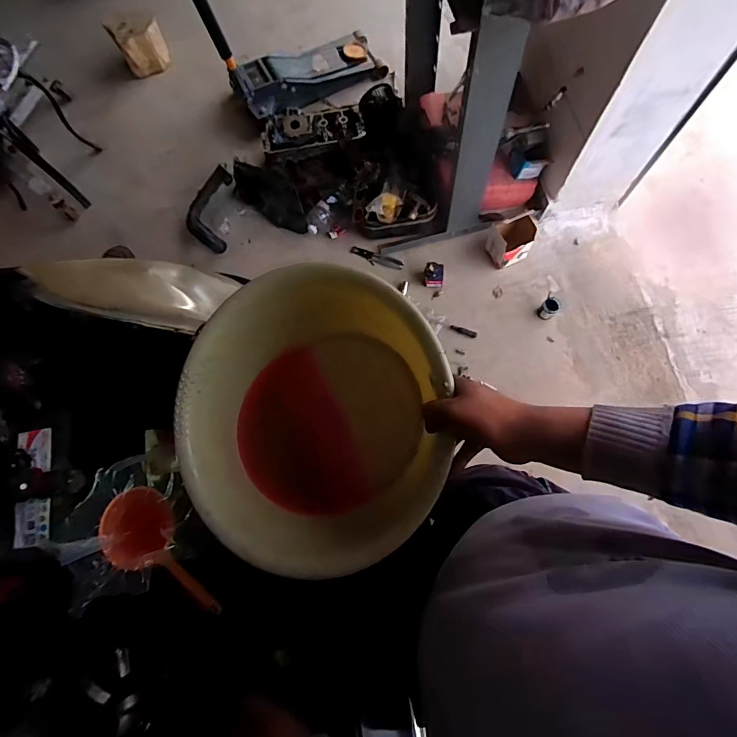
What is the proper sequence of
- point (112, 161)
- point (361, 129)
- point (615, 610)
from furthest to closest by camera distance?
point (112, 161) > point (361, 129) > point (615, 610)

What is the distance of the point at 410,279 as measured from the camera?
1.597 m

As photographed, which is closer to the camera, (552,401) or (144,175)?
(552,401)

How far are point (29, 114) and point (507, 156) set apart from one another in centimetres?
191.1

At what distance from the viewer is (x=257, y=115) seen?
1.732m

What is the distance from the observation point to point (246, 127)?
180.3 cm

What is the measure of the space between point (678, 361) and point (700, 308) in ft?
0.833

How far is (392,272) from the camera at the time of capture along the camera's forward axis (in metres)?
1.602

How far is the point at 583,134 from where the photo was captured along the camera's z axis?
129.7 centimetres

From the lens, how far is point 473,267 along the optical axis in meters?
1.583

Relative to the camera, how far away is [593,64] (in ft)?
3.870

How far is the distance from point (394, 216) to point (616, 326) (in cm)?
89.1

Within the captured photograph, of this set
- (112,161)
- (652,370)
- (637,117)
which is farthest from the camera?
(112,161)

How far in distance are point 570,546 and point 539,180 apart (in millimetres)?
1504

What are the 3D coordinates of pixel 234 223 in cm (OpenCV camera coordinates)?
(-52.5, -56.7, 164.9)

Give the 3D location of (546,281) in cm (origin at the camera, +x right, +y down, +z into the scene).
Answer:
(65.9, -32.0, 155.8)

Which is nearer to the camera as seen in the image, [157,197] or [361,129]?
[361,129]

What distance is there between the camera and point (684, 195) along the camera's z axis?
1681mm

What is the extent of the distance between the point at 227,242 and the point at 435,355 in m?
1.434

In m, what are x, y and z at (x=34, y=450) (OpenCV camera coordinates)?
(-0.536, 0.131, 0.675)

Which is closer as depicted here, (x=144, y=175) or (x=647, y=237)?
(x=647, y=237)

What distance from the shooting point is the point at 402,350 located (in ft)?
1.960

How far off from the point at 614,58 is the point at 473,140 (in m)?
0.393
